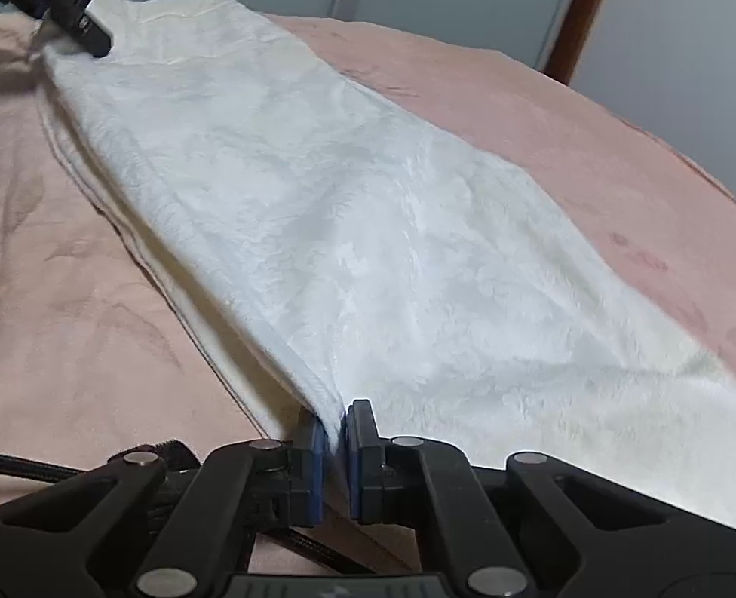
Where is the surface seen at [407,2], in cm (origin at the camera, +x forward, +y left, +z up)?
(120.6, -10.0, 70.1)

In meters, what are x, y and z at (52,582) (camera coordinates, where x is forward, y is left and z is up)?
(0.050, 0.035, -0.032)

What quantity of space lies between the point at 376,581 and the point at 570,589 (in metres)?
0.022

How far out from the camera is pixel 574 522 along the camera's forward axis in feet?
0.221

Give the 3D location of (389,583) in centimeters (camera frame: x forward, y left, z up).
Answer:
(5.7, -0.3, -3.2)

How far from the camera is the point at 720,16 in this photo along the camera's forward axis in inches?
44.32

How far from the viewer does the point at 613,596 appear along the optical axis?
0.052 metres

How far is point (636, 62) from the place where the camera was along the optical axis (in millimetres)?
1342

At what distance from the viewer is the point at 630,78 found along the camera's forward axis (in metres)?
1.368

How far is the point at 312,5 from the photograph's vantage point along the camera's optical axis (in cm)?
104.0

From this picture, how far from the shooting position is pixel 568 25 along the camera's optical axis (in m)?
1.454

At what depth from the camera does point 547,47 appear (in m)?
1.530

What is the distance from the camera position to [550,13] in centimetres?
150.1

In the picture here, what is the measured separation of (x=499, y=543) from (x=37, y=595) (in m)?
0.055
